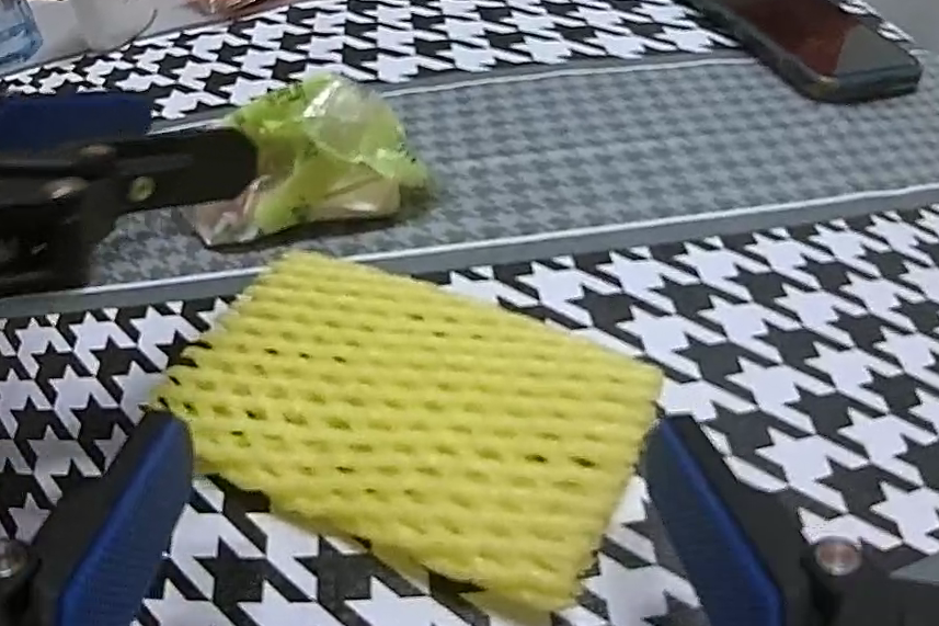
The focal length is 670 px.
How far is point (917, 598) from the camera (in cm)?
6.0
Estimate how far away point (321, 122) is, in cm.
20.1
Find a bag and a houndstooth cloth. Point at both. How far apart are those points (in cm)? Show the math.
Bag: pixel (330, 151), depth ≈ 20.3 cm
Houndstooth cloth: pixel (856, 305), depth ≈ 16.8 cm
Difference in the image plane ≈ 16.3 cm
Depth difference = 20.3 − 16.8 = 3.5 cm
Distance = √(difference in the image plane² + depth difference²) = √(16.3² + 3.5²) = 16.7 cm
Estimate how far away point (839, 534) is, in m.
0.12
